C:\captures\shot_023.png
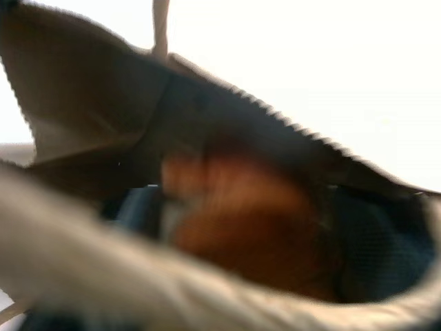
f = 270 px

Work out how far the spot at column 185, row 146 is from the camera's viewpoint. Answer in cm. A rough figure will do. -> around 10 centimeters
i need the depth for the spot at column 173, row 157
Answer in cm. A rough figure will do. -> around 10 centimeters
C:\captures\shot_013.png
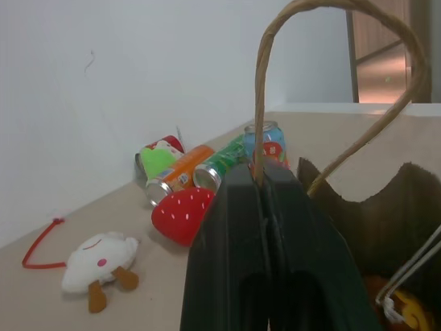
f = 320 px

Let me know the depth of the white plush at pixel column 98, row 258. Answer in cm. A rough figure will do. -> around 37 centimeters
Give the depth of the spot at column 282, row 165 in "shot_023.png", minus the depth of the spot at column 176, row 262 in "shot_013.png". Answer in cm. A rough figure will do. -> -30 centimeters
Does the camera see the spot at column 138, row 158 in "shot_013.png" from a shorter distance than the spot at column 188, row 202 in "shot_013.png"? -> no
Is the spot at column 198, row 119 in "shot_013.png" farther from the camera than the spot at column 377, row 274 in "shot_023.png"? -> yes
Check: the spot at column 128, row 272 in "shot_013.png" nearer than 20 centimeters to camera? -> no
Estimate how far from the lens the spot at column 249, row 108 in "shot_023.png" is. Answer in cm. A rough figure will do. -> around 10 centimeters
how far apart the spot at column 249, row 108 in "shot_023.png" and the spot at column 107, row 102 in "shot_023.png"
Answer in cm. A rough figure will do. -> around 6 centimeters
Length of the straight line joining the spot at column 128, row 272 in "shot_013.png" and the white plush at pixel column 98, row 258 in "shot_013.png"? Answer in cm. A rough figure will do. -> around 4 centimeters
